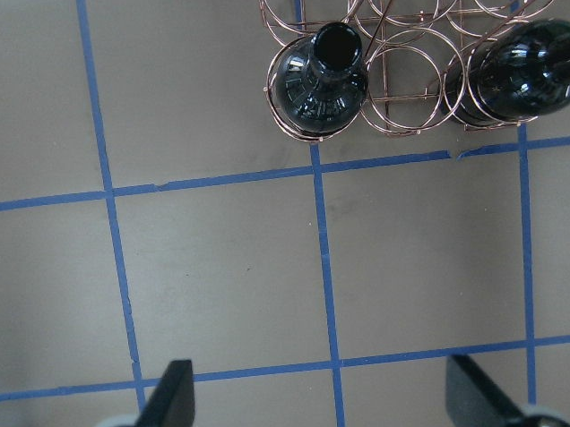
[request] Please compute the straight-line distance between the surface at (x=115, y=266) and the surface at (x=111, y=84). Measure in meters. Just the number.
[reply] 0.211
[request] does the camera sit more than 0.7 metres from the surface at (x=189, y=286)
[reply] No
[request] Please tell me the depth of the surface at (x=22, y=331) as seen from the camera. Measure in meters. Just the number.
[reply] 0.510
